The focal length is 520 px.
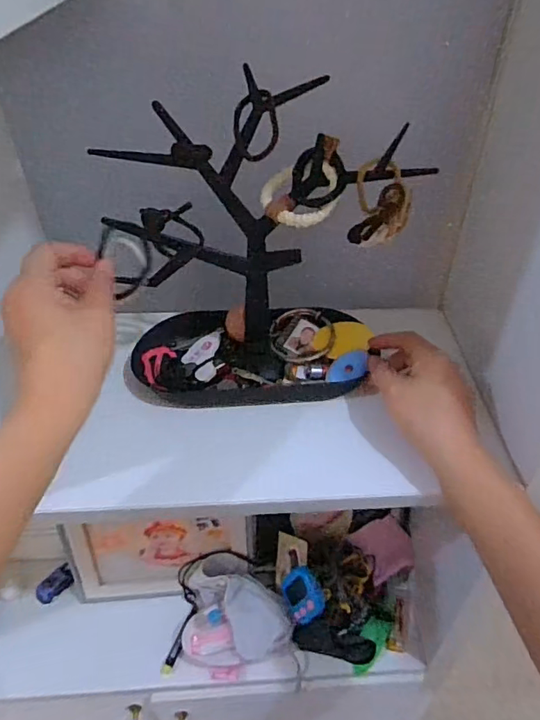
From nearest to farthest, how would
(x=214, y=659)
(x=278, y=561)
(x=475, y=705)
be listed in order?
(x=214, y=659) < (x=278, y=561) < (x=475, y=705)

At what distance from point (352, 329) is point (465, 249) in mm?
129

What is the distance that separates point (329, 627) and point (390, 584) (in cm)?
10.9

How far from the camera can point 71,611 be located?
30.34 inches

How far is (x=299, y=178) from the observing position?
38.2 cm

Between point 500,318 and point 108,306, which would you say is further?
point 500,318

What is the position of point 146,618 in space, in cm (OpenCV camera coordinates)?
(-18.4, 38.7, 80.1)

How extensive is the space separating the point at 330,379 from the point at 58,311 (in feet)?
0.79

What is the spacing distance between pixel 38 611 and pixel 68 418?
1.813 feet

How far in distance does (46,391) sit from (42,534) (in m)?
0.54

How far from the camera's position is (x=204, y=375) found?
1.596 feet

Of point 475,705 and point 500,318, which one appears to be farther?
point 475,705

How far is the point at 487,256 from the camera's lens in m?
0.43

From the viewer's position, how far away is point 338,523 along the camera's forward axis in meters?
0.76

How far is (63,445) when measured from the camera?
13.34 inches

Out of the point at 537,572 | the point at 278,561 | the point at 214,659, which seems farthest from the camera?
the point at 278,561

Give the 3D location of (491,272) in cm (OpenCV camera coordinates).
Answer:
(18.9, -7.5, 42.9)

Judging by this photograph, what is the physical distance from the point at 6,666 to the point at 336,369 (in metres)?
0.60

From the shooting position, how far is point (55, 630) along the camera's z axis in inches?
29.68

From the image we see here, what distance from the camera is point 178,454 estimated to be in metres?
0.44

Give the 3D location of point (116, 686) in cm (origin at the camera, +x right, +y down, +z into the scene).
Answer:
(-21.5, 45.9, 75.8)

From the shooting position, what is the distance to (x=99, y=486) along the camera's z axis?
410 mm

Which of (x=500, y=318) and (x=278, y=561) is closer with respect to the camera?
(x=500, y=318)
